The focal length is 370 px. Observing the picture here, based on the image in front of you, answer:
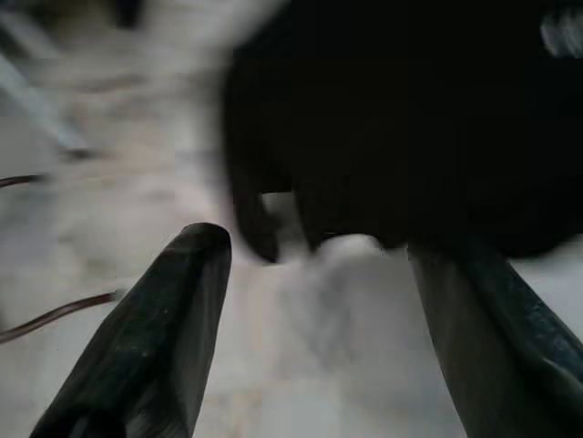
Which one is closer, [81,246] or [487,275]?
[487,275]

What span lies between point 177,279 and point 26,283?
1.032 m

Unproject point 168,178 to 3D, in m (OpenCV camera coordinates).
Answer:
(-0.323, -0.106, 0.931)

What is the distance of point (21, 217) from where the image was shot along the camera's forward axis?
96.0cm

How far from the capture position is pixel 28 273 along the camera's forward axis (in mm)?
885

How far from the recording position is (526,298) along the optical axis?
0.063m

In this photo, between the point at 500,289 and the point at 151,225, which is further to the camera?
the point at 151,225

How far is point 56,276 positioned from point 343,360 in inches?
27.38

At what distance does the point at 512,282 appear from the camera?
0.066m

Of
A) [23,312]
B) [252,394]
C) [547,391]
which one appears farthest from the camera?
[23,312]

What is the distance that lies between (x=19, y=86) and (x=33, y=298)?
50.9cm

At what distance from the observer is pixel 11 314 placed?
0.854 m

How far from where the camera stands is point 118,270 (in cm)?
85.1

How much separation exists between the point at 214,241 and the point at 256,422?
76.0cm

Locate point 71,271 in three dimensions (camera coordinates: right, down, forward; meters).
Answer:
(-0.533, 0.120, 0.868)

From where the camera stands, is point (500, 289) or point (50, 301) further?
point (50, 301)

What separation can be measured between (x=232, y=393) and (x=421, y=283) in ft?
2.493

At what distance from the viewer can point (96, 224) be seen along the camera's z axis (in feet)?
2.987

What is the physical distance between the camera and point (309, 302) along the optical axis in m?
0.830

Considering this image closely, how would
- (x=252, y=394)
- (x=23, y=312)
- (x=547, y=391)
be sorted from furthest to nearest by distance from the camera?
(x=23, y=312)
(x=252, y=394)
(x=547, y=391)

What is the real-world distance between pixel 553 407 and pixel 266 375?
771mm

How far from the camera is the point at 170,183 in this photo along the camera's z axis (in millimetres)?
923

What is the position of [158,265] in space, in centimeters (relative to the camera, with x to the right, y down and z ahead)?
(-2.7, 0.9, 7.1)
